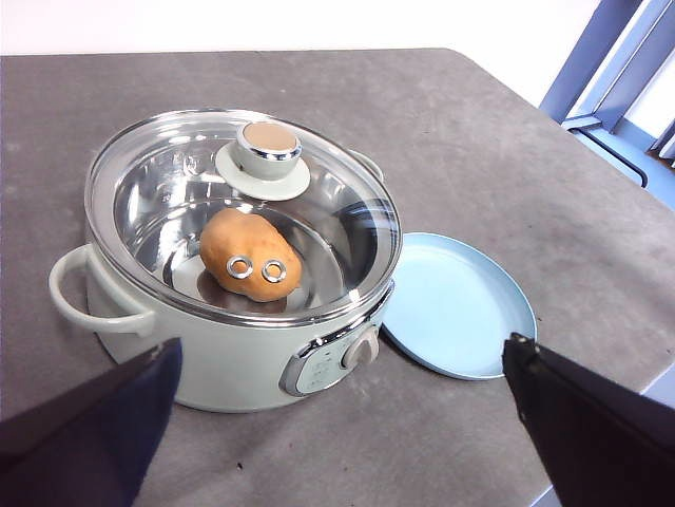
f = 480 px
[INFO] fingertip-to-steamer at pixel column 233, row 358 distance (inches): 7.9
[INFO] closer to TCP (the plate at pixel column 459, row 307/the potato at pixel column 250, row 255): potato
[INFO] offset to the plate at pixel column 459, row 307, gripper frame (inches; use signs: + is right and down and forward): 5.1, 7.0, 14.8
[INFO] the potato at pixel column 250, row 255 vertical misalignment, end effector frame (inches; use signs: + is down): 2.5
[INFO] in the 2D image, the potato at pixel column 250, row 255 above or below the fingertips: above
